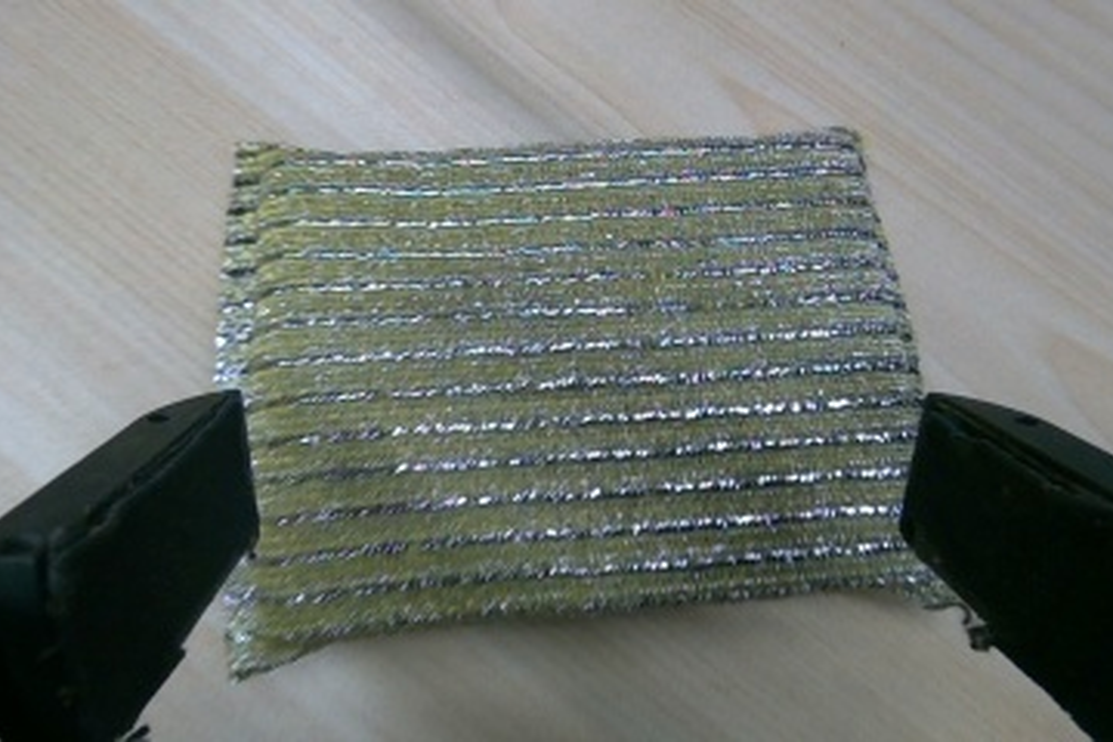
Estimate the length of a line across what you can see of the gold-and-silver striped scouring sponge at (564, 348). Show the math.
True size ≈ 9.4 cm
Edge pixels: (551, 145), (581, 611)
Apparent size = sqrt((581 - 551)^2 + (611 - 145)^2) = 467 px
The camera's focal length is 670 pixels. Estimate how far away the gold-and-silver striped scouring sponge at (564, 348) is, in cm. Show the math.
Depth = focal length * true size / apparent size = 670 * 9.4 / 467 = 13.5 cm
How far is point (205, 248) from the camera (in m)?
0.133
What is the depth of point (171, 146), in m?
0.136
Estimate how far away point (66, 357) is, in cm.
12.7
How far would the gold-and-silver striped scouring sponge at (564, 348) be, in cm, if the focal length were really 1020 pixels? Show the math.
Depth = focal length * true size / apparent size = 1020 * 9.4 / 467 = 20.5 cm
